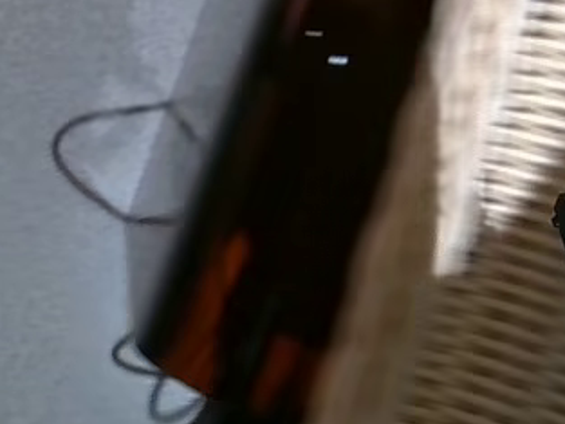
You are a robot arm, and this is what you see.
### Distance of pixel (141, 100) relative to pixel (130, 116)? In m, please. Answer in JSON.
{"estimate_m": 0.015}

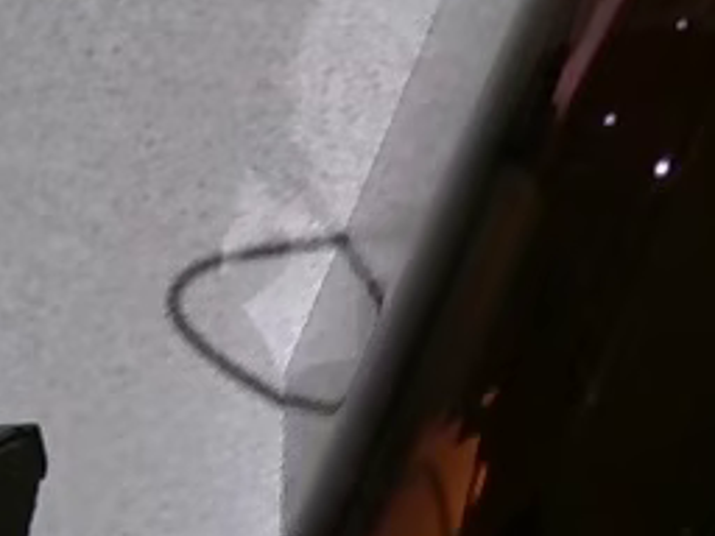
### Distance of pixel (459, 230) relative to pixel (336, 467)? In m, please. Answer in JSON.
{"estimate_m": 0.039}

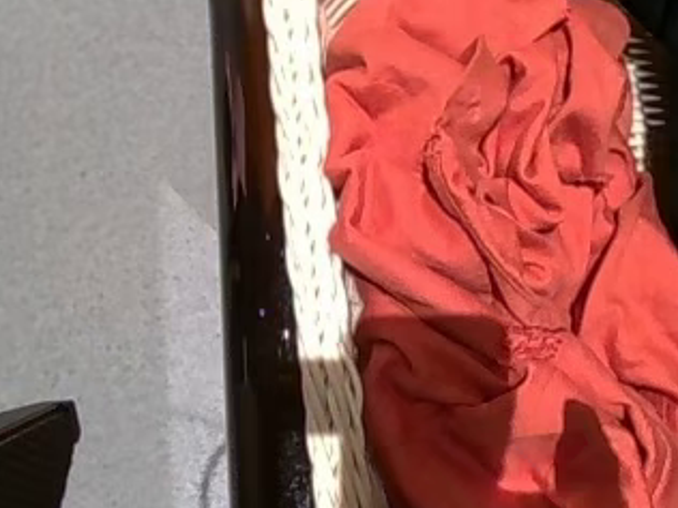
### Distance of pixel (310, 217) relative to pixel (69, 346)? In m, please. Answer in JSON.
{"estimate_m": 0.430}

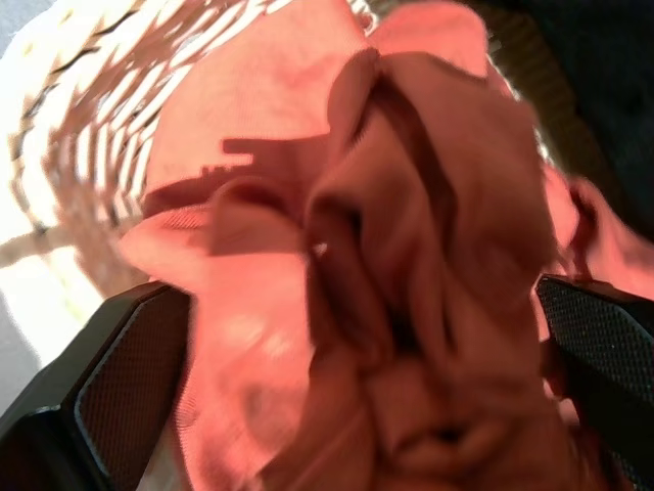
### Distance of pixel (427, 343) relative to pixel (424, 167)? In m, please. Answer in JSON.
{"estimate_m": 0.037}

